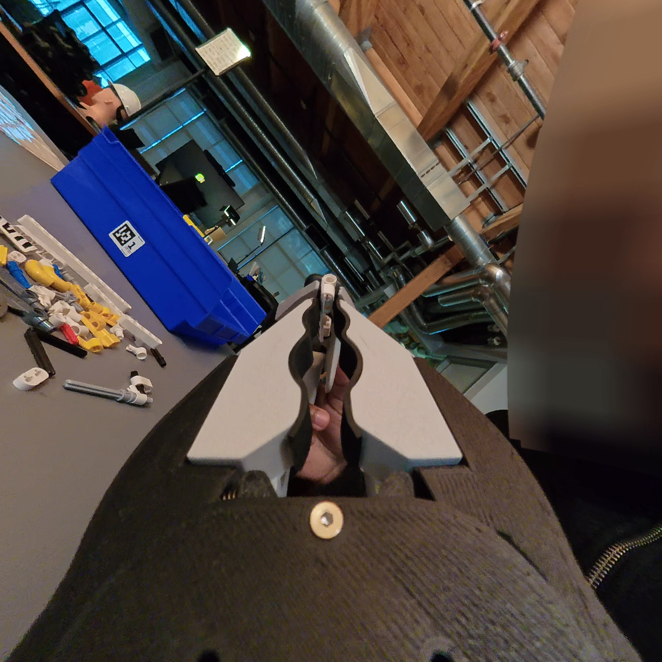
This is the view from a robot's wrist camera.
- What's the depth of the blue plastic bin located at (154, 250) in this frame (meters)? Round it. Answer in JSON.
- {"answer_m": 0.35}
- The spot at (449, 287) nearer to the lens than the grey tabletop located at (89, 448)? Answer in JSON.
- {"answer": false}
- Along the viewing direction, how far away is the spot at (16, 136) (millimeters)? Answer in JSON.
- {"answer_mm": 372}
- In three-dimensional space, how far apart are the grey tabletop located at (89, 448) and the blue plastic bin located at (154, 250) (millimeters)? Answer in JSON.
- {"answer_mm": 283}
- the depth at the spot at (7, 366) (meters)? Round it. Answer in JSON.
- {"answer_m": 0.13}
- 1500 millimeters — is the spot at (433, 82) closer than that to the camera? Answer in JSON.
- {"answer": false}
